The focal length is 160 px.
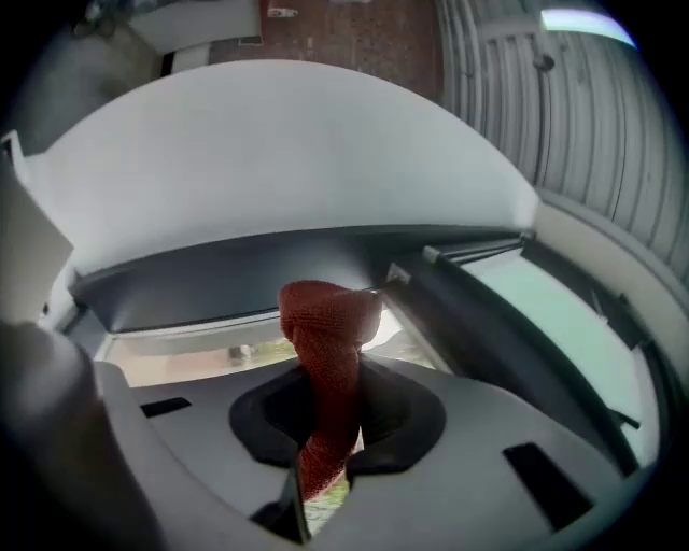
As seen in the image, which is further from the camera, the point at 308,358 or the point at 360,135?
the point at 360,135

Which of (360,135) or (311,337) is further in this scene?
(360,135)

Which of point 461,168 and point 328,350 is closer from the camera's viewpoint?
point 328,350

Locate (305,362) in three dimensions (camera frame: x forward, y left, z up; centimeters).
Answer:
(8.1, 2.0, -4.9)

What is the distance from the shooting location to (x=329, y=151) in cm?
20.1

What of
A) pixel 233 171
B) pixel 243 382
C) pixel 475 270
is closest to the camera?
pixel 243 382

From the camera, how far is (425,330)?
228 mm

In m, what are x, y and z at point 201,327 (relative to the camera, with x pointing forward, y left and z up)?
(0.212, 0.233, -0.092)

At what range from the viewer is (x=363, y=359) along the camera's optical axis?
87 millimetres

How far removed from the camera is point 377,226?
28.1 centimetres

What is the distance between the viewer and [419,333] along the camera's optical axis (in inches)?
9.20

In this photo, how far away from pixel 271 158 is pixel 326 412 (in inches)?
10.48

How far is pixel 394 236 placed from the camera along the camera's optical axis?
27.6 cm

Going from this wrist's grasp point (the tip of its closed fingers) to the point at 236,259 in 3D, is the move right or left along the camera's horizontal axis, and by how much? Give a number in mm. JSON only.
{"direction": "left", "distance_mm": 143}

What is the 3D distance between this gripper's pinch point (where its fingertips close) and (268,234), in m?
0.185

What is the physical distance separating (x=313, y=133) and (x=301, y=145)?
0.079 ft

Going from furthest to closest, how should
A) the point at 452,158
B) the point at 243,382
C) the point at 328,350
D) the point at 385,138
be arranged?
the point at 452,158 > the point at 385,138 > the point at 328,350 > the point at 243,382

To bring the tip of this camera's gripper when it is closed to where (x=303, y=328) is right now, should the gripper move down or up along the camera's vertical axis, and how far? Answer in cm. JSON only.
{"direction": "up", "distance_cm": 2.2}

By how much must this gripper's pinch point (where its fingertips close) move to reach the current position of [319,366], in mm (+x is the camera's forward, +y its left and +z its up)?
(-29, 5, 4)

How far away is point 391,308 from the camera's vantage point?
0.292 meters

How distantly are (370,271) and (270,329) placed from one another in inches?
8.10

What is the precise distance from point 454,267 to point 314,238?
0.228 meters

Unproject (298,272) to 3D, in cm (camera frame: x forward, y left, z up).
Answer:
(24.0, 6.6, -0.1)

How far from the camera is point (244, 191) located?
18.8 cm

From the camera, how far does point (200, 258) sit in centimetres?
18.5

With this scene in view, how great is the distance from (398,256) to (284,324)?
25.1 cm

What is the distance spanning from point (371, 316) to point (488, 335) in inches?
7.02
